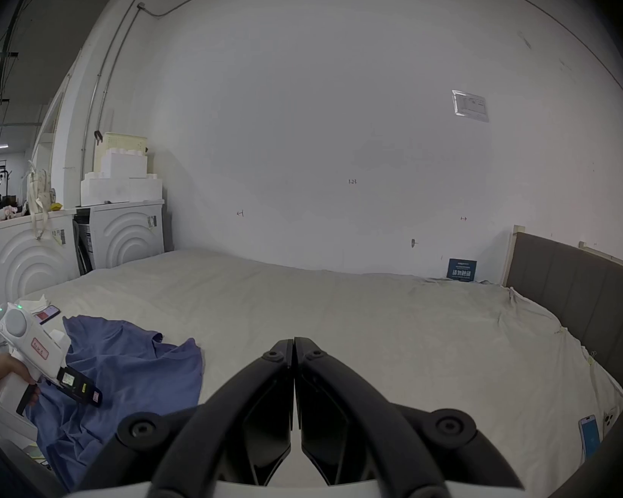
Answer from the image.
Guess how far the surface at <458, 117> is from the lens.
32.9 in.

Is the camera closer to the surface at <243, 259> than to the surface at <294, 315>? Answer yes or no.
No.

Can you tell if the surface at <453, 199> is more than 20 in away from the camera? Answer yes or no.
Yes.

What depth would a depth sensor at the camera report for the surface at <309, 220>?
45.0 in.

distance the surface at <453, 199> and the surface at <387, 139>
17.9 in.

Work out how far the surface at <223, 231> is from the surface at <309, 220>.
22.4 in.

